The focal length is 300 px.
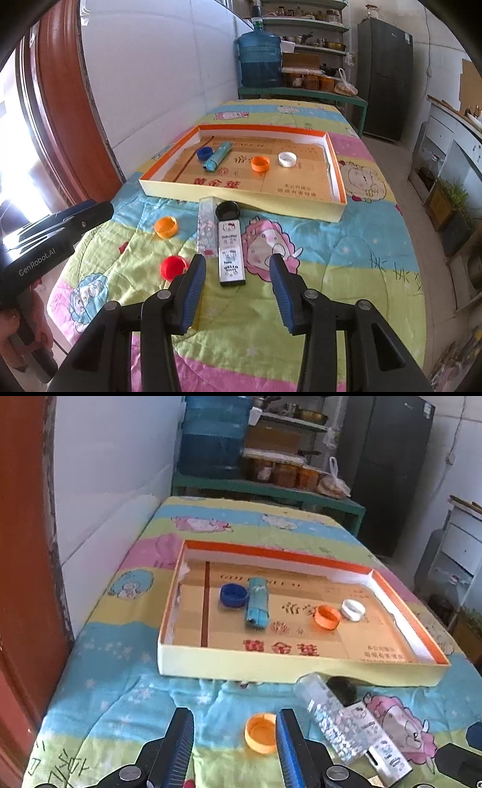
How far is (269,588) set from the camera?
0.386 metres

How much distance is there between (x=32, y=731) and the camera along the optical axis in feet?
0.574

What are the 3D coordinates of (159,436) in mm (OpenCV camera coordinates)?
(-186, -374, 614)

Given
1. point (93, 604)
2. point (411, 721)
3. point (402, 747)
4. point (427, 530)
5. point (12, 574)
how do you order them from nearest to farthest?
point (12, 574)
point (402, 747)
point (411, 721)
point (93, 604)
point (427, 530)

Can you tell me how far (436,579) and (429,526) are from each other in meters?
0.842

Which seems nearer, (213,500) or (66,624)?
(66,624)

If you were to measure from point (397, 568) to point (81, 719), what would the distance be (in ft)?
8.411

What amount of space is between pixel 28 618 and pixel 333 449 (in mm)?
2338

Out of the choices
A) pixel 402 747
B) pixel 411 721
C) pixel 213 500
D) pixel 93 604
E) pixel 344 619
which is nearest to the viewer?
pixel 402 747

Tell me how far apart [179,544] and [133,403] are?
9.48 inches

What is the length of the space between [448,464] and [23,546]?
2.667 meters

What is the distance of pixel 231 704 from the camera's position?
0.217 m

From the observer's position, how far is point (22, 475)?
0.459 feet

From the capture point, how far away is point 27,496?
15.1 cm

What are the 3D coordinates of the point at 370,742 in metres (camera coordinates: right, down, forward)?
(0.102, 0.113, 0.193)

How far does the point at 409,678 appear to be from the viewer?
0.858 feet

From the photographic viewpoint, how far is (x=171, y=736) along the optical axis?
0.303 ft

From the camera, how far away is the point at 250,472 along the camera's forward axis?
3.900 ft

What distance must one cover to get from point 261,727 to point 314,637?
0.137 m

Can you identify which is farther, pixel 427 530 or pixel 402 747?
pixel 427 530

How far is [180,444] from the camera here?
1079 mm

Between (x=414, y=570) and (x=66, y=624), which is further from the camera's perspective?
(x=414, y=570)

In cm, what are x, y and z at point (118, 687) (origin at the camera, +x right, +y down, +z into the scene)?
(-9.8, 7.4, 21.3)
